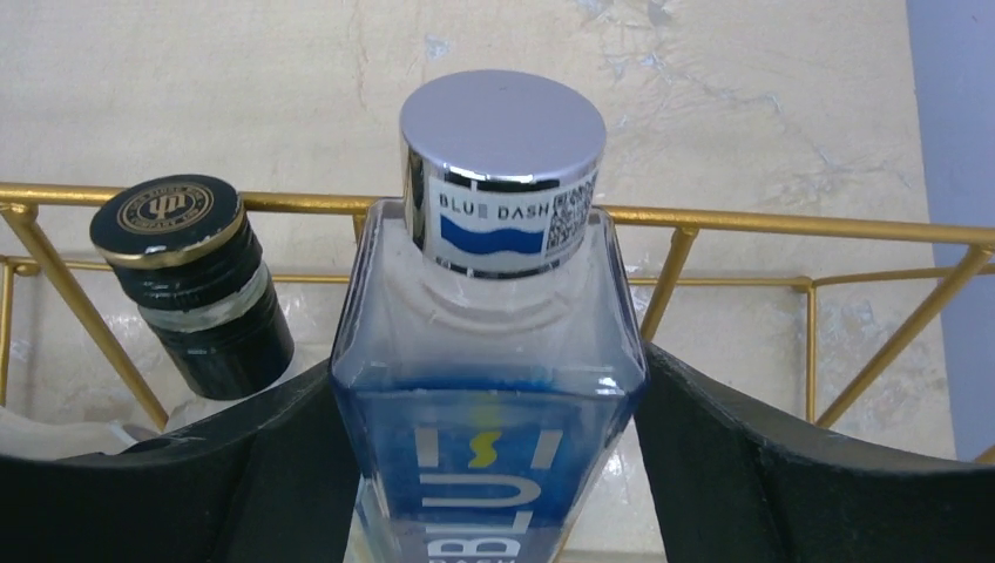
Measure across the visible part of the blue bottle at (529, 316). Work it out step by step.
Real size ≈ 5.6 cm
Edge pixels: (342, 316), (635, 316)
Apparent size = 635 - 342 = 293 px
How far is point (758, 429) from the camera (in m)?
0.075
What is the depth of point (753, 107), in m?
0.350
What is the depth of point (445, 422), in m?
0.094
